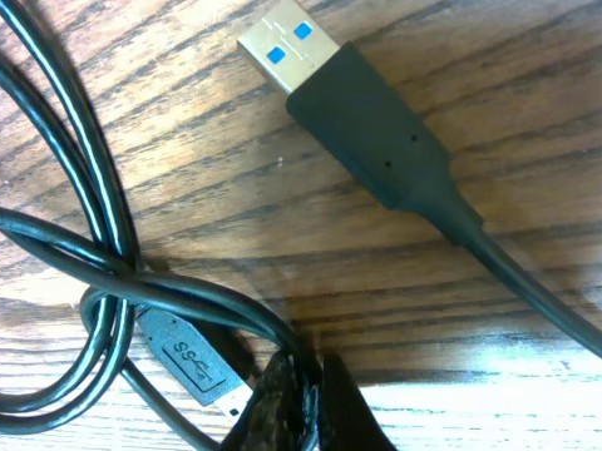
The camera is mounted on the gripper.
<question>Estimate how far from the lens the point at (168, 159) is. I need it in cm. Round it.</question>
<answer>About 9cm from the camera.</answer>
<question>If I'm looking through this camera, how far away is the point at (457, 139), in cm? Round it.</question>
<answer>The point at (457, 139) sits about 7cm away.</answer>
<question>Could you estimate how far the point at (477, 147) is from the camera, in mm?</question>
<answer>Close to 69mm.</answer>
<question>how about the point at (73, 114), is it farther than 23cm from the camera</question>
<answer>no</answer>
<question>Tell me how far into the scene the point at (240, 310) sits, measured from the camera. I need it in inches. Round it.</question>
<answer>The point at (240, 310) sits about 4in away.</answer>
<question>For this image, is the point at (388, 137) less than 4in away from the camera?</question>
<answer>yes</answer>
